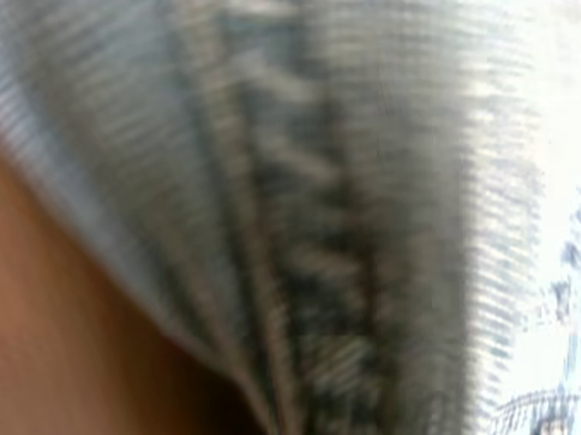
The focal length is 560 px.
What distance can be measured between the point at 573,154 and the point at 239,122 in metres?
0.200

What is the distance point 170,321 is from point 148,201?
3.3cm

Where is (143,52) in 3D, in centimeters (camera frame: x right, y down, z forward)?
(-3.3, -3.8, 13.4)

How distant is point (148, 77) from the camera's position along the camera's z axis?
136 millimetres

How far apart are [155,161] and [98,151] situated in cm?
1.2

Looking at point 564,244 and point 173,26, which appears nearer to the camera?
point 173,26

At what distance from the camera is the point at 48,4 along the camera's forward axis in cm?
12.4

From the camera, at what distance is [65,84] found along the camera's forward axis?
0.129m

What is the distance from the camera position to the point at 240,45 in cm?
14.2

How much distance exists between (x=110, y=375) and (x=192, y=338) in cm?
2.2

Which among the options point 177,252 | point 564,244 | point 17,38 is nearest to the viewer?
point 17,38

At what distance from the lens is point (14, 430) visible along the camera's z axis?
140 mm

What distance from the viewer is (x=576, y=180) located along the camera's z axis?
0.273 meters

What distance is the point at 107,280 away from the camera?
143 mm

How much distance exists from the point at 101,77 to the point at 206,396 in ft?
0.297

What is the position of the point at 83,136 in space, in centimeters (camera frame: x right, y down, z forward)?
(-4.6, -1.8, 13.3)

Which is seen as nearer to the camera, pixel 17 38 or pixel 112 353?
pixel 17 38

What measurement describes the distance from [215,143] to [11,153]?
4.3 cm

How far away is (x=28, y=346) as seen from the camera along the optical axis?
138 millimetres

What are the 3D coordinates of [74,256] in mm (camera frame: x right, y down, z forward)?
(-49, 9, 138)

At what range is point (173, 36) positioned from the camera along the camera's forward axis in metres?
0.136

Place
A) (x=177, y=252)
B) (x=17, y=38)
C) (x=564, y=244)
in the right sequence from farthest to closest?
(x=564, y=244)
(x=177, y=252)
(x=17, y=38)

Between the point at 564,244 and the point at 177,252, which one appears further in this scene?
the point at 564,244
